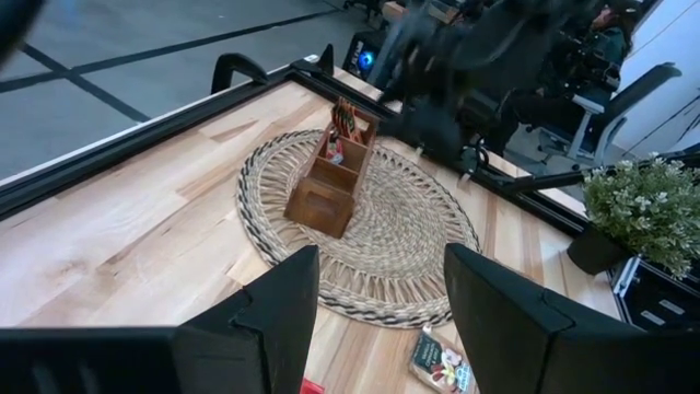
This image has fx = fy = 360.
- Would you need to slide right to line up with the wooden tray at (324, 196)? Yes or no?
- No.
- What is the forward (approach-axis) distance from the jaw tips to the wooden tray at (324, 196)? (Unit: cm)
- About 30.2 centimetres.
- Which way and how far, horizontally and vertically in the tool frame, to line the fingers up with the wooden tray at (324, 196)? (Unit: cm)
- 4.5 centimetres left / 8.5 centimetres down.
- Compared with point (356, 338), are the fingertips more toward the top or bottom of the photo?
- Top.
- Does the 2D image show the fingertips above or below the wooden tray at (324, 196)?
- Below.
